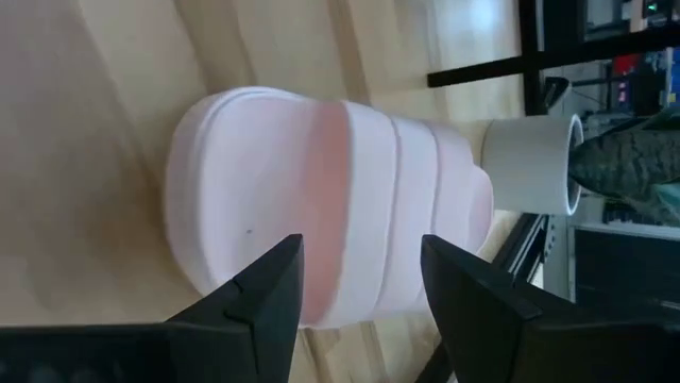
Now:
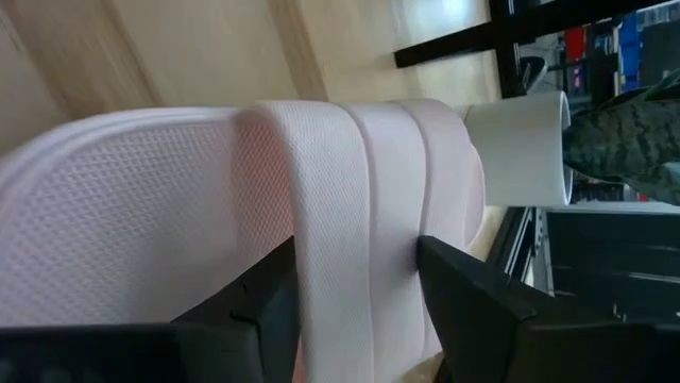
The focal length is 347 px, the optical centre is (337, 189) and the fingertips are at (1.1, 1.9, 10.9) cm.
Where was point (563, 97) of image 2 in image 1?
[576, 120]
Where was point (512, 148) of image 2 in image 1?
[524, 161]
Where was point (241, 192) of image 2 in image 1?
[315, 167]
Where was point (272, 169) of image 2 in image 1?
[336, 153]
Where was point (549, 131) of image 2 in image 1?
[557, 149]
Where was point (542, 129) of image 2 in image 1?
[551, 147]
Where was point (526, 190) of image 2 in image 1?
[535, 199]
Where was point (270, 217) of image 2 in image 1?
[328, 192]
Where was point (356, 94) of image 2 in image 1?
[393, 104]
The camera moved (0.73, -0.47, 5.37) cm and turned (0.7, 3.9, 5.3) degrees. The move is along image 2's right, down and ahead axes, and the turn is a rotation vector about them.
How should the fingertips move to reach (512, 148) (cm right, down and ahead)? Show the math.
Match in image 1: (524, 161)
Lens distortion: small
Corrected for the turn = (524, 161) rotated by (-0.7, -3.9, -5.3) degrees = (491, 151)
Disparity in x = 491 - 512 = -21 px
Pixels from centre = 491 - 337 = 154 px
Depth = (focal length * move right - pixels from centre * move ahead) / disparity = (347 * 0.73 - 154 * 5.37) / (-21) = (253.31 - 826.98) / (-21) = -573.67 / (-21) = 27.3 cm
Right of the camera ≈ 13.9 cm
Down from the camera ≈ -3.3 cm
Offset = (right, down, depth) - fingertips = (13.9, -3.3, 27.3) - (1.1, 1.9, 10.9) = (12.8, -5.2, 16.4) cm
Between the fingers? no
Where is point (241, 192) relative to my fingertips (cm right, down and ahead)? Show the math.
Match in image 1: (315, 167)
Lens distortion: small
Corrected for the turn = (315, 167) rotated by (-0.7, -3.9, -5.3) degrees = (289, 174)
Disparity in x = 289 - 241 = 48 px
Pixels from centre = 289 - 337 = -48 px
Depth = (focal length * move right - pixels from centre * move ahead) / disparity = (347 * 0.73 - (-48) * 5.37) / 48 = (253.31 - (-257.76)) / 48 = 511.07 / 48 = 10.6 cm
Right of the camera = (x - centre x) * depth / focal length = (241 - 337) * 10.6 / 347 = -2.9 cm
Down from the camera = (y - centre y) * depth / focal length = (192 - 189) * 10.6 / 347 = 0.1 cm
Offset = (right, down, depth) - fingertips = (-2.9, 0.1, 10.6) - (1.1, 1.9, 10.9) = (-4.0, -1.8, -0.3) cm
Between the fingers? maybe
